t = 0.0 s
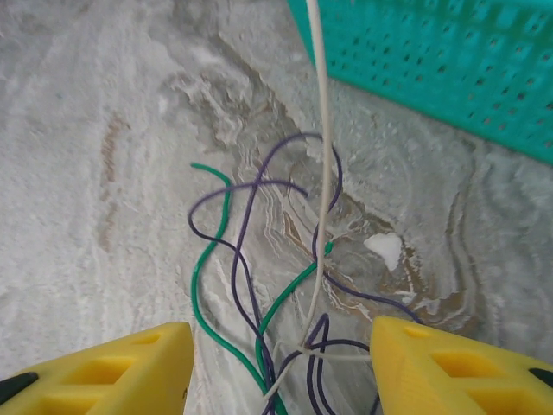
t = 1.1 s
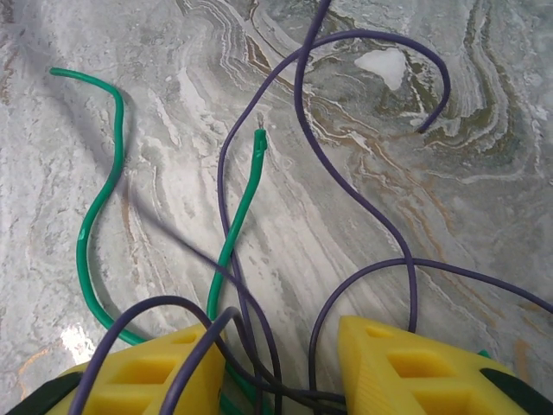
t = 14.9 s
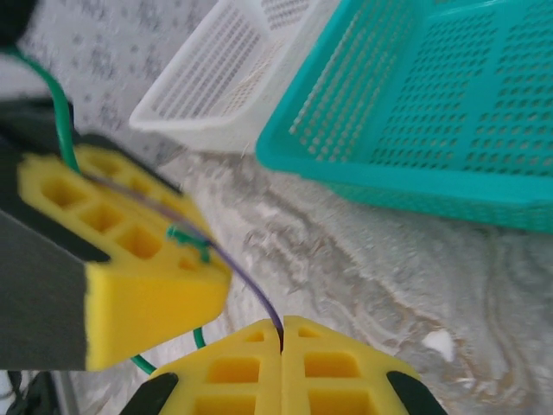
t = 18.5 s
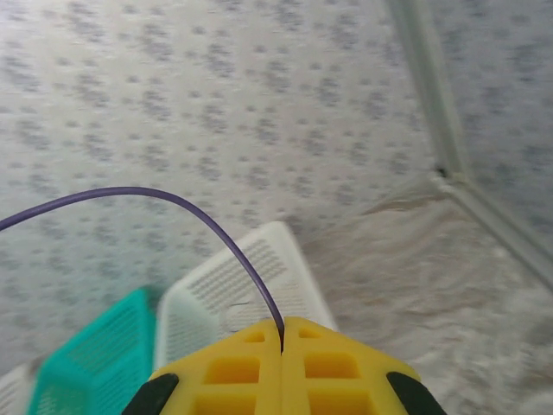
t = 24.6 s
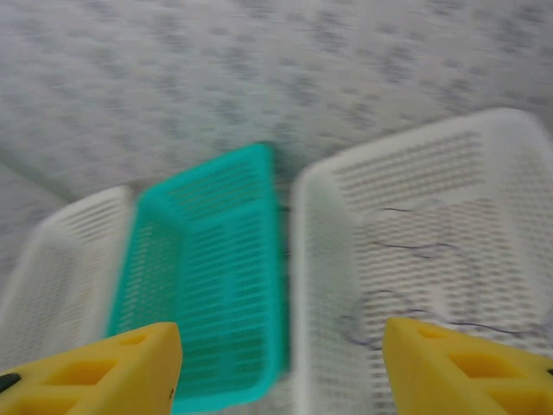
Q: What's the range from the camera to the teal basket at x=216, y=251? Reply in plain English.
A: The distance between the lens and the teal basket at x=216, y=251 is 0.583 m.
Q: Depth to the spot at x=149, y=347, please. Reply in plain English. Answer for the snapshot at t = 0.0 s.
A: The distance between the lens and the spot at x=149, y=347 is 0.075 m.
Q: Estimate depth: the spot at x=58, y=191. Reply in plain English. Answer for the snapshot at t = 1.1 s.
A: The spot at x=58, y=191 lies at roughly 0.126 m from the camera.
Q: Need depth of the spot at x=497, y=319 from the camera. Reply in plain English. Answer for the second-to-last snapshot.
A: The picture puts the spot at x=497, y=319 at a depth of 0.400 m.
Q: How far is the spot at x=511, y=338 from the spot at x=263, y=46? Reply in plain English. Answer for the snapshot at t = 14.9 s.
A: Between the spot at x=511, y=338 and the spot at x=263, y=46, the distance is 0.590 m.
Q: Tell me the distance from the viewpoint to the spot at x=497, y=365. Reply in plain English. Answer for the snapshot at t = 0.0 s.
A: The z-distance from the camera to the spot at x=497, y=365 is 0.065 m.
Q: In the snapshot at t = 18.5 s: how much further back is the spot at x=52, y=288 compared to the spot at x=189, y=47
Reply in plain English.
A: How much farther the spot at x=52, y=288 is than the spot at x=189, y=47 from the camera: 0.194 m.
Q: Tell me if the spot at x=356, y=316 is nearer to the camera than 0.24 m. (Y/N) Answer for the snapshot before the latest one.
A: N
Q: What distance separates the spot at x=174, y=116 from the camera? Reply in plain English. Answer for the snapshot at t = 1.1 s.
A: From the lens, the spot at x=174, y=116 is about 0.134 m away.
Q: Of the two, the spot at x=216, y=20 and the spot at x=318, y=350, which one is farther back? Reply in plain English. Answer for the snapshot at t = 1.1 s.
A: Comparing the spot at x=318, y=350 and the spot at x=216, y=20, the more distant object is the spot at x=216, y=20.
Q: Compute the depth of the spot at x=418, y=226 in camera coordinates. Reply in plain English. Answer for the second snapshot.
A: The spot at x=418, y=226 is at a depth of 0.107 m.
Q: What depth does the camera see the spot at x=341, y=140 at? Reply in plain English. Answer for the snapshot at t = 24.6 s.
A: By my estimate, the spot at x=341, y=140 is 0.504 m from the camera.
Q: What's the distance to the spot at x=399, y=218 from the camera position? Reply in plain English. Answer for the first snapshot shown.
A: The spot at x=399, y=218 sits 0.190 m from the camera.
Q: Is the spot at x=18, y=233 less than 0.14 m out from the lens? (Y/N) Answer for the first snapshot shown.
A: N
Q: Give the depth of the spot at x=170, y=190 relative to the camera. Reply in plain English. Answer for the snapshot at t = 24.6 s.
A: In camera coordinates, the spot at x=170, y=190 has a depth of 0.583 m.
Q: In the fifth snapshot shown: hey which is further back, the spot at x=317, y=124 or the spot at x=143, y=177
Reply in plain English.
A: Comparing how far the spot at x=317, y=124 and the spot at x=143, y=177 are from the camera, the farther is the spot at x=143, y=177.
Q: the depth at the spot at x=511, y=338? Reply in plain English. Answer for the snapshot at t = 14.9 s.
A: Along the camera's viewing axis, the spot at x=511, y=338 is 0.215 m out.
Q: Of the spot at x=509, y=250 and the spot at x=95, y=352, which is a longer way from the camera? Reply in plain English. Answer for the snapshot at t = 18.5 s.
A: Between the spot at x=509, y=250 and the spot at x=95, y=352, the one lying at greater depth is the spot at x=95, y=352.
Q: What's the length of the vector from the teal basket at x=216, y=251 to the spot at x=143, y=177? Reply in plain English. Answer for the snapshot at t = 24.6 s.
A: Measured in 3D, the distance from the teal basket at x=216, y=251 to the spot at x=143, y=177 is 0.247 m.
